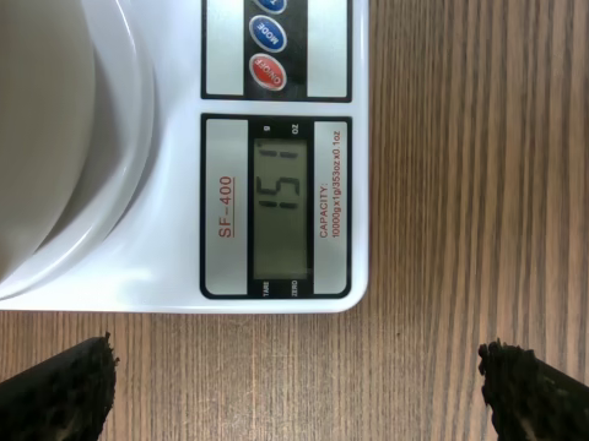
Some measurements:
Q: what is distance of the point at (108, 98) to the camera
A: 5 inches or so.
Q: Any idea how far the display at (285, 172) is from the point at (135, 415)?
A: They're about 5 inches apart.
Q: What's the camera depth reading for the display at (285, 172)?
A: Roughly 6 inches.
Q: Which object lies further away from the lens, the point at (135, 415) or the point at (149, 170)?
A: The point at (135, 415) is farther.
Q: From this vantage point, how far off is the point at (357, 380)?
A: Close to 6 inches.
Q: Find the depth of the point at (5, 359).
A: It's 7 inches away.
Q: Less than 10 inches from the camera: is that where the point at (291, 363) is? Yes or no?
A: yes
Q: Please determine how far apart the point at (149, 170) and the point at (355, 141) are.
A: Roughly 3 inches.
